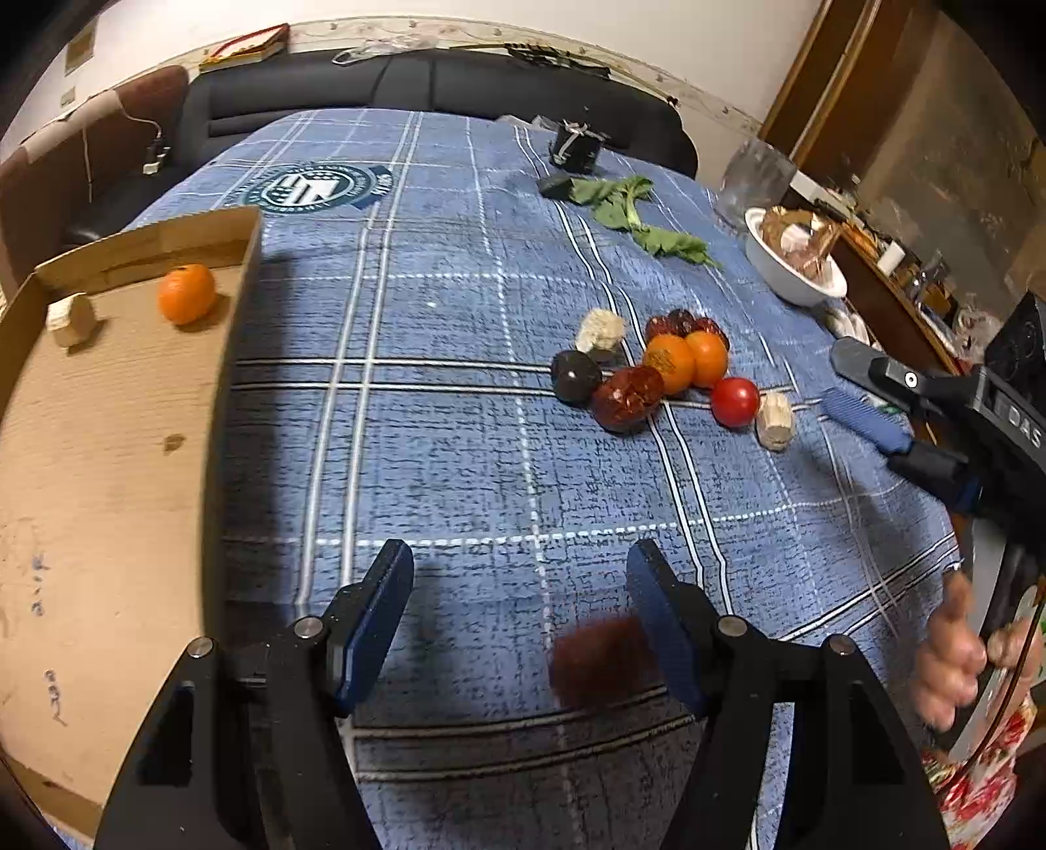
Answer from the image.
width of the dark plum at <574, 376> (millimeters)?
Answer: 23 millimeters
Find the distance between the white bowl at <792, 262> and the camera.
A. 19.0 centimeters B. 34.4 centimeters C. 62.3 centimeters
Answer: B. 34.4 centimeters
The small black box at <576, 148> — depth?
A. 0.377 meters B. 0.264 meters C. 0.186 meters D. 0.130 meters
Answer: A. 0.377 meters
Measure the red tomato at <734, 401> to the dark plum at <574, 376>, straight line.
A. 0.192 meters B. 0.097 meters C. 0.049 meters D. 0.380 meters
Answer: B. 0.097 meters
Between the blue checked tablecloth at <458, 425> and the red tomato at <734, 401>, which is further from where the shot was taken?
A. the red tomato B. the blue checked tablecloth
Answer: A. the red tomato
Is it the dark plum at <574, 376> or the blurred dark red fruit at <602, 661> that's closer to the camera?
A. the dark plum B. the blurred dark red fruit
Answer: B. the blurred dark red fruit
